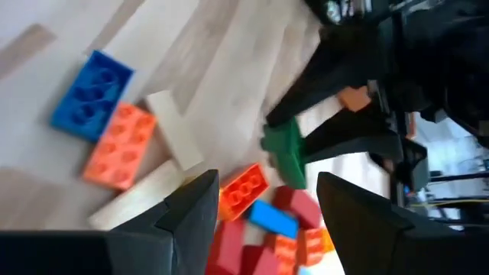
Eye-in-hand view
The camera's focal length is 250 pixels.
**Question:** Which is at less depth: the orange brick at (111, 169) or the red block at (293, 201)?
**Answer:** orange brick

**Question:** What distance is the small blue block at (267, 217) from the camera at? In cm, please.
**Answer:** 28

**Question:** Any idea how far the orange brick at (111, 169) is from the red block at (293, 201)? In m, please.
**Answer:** 0.19

